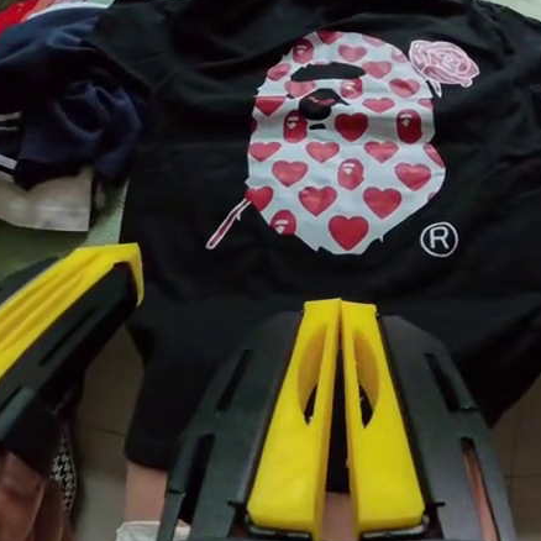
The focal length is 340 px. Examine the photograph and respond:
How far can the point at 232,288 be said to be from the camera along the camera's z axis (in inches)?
14.76

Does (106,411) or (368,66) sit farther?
(106,411)

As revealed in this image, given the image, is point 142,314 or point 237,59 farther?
point 237,59

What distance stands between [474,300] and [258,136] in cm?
31.9

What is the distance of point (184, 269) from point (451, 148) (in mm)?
339

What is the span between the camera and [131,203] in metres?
0.43

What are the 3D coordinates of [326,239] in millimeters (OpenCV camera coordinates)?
(57, -34, 355)

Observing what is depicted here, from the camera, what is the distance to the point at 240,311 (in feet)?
1.19

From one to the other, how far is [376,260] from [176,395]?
246mm

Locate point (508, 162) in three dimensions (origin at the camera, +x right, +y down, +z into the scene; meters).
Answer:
(0.257, -0.131, 0.316)

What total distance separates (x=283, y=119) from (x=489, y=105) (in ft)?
0.85

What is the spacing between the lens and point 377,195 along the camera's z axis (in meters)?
0.36

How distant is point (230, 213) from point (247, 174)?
0.05 metres

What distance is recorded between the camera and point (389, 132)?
38.1 centimetres

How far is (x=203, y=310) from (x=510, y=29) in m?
0.61

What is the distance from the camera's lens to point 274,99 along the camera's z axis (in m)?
0.42

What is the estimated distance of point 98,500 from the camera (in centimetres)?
77.1

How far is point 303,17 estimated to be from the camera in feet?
1.54

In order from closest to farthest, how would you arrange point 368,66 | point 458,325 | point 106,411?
point 458,325 → point 368,66 → point 106,411

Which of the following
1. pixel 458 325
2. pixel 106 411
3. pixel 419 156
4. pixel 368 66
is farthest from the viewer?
pixel 106 411

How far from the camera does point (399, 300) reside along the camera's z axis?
32.6cm

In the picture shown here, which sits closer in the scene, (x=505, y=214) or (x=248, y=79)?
(x=505, y=214)

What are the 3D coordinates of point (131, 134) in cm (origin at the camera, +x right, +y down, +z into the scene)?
(-19.2, -18.4, 44.0)
